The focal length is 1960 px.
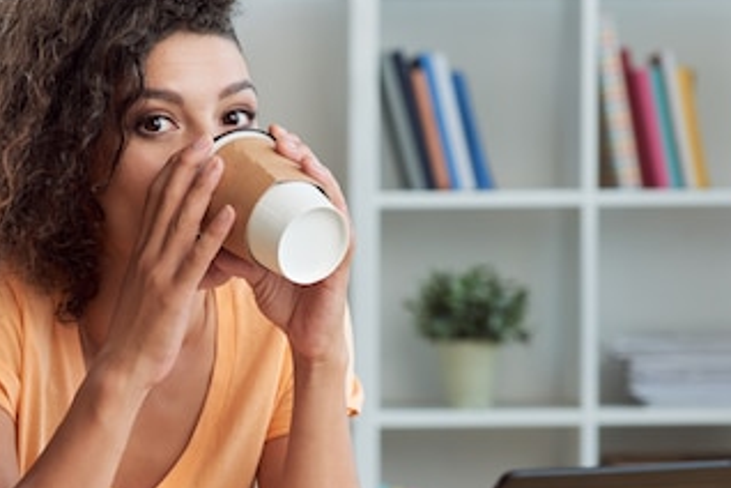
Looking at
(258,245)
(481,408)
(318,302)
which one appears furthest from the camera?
(481,408)

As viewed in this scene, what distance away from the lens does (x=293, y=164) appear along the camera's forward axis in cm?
136

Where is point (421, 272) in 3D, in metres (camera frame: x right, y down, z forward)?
(0.11, 0.06, 3.83)

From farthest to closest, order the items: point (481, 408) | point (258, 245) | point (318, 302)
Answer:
point (481, 408) → point (318, 302) → point (258, 245)

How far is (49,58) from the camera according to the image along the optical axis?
1.63 meters

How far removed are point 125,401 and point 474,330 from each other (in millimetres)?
2233

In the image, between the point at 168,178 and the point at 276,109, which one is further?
the point at 276,109

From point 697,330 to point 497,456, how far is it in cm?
46

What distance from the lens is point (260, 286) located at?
159 centimetres

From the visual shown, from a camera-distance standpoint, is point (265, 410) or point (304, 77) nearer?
point (265, 410)

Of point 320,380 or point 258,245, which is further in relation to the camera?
point 320,380

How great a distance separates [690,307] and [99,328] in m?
2.35

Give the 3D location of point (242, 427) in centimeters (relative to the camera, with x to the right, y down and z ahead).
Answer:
(-10, 16, 166)

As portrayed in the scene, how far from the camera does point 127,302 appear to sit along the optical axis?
1.46m

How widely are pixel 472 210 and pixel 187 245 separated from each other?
8.00ft

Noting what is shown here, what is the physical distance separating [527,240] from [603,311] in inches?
8.1

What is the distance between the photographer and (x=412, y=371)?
3835 millimetres

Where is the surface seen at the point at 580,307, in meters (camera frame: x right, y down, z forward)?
(0.40, 0.12, 3.64)

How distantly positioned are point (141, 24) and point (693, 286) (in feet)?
7.91

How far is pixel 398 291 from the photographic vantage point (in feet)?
12.6

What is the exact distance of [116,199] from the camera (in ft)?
5.29

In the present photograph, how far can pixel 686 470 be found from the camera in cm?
103

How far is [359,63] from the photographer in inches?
140
